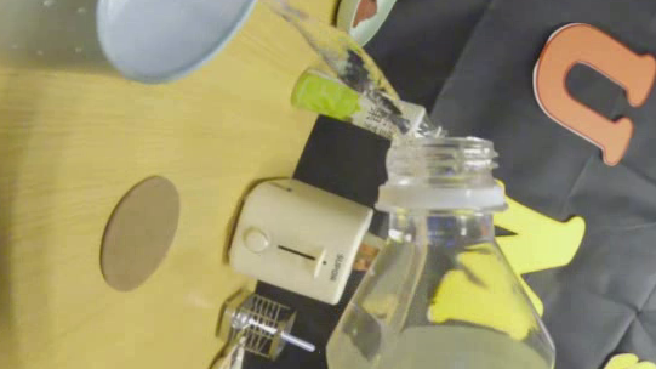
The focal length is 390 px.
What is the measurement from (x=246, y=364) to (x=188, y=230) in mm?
537

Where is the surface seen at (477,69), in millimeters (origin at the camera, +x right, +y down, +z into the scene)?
(263, -261, 680)

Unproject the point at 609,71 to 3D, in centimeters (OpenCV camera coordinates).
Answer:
(56.1, -31.6, 64.7)

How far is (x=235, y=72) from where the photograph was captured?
41.2 cm

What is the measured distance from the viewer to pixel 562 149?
2.274 ft

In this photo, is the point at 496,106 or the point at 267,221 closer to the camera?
the point at 267,221

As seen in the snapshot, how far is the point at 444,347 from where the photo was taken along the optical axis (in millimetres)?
79

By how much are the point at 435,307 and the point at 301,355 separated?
0.82 m

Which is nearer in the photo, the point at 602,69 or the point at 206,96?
the point at 206,96

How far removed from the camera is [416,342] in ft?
0.27

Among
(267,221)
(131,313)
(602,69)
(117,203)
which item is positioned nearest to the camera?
(117,203)

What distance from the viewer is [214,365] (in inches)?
25.24

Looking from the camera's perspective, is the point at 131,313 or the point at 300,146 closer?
the point at 131,313

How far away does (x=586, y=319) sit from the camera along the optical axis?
74.2 centimetres

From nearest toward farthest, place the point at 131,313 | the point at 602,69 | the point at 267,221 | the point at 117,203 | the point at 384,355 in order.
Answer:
1. the point at 384,355
2. the point at 117,203
3. the point at 131,313
4. the point at 267,221
5. the point at 602,69

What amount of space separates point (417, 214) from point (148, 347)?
469 mm

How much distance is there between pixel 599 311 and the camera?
735mm

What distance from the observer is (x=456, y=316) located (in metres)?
0.08

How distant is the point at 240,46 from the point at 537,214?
673 millimetres

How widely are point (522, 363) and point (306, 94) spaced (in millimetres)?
512

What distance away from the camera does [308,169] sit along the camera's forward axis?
736mm

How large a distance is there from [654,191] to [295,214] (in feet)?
2.65

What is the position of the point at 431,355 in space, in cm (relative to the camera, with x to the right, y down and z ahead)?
(2.2, 4.5, 7.9)
